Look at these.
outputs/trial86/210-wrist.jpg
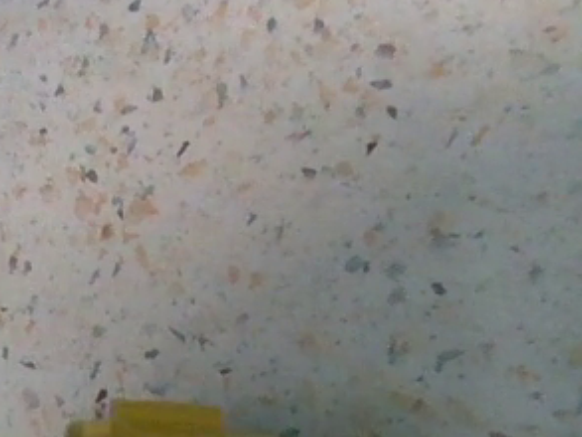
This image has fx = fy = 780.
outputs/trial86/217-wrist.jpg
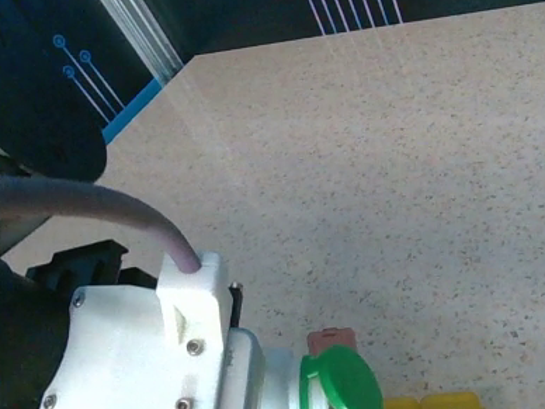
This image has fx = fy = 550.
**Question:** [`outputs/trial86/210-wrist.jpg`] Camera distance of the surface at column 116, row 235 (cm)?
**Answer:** About 11.4 cm.

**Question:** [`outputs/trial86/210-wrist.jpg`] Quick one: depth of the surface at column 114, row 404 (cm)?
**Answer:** About 8.7 cm.

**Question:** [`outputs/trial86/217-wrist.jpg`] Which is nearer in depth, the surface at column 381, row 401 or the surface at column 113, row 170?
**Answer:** The surface at column 381, row 401.

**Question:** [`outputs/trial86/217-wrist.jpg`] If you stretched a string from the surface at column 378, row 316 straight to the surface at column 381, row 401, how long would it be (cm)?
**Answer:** About 11.0 cm.

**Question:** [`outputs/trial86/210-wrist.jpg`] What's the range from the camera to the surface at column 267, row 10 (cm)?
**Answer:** About 11.2 cm.

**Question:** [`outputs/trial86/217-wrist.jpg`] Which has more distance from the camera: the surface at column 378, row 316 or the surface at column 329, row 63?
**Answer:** The surface at column 329, row 63.

